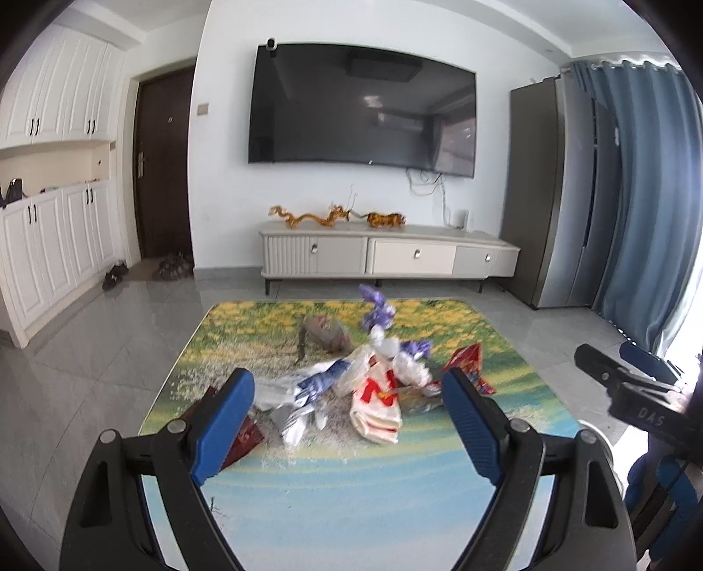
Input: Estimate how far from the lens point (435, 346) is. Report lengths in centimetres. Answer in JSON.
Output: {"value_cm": 45}
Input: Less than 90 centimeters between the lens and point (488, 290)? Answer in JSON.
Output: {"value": false}
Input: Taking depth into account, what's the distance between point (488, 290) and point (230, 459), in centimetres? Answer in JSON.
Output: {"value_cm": 209}
